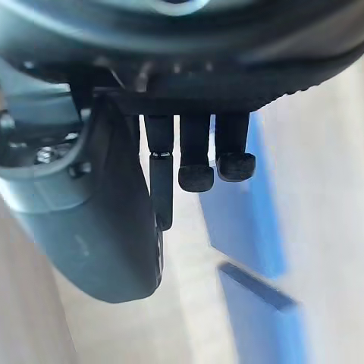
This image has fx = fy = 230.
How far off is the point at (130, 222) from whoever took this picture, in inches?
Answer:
Roughly 2.8 inches
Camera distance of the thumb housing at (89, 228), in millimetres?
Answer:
Roughly 61 millimetres
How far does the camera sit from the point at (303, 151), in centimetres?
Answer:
Roughly 24.6 centimetres
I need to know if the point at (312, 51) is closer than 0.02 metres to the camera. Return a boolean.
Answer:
False
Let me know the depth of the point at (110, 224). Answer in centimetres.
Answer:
Roughly 6.5 centimetres
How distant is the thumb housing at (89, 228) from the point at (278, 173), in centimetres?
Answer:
Roughly 27.3 centimetres
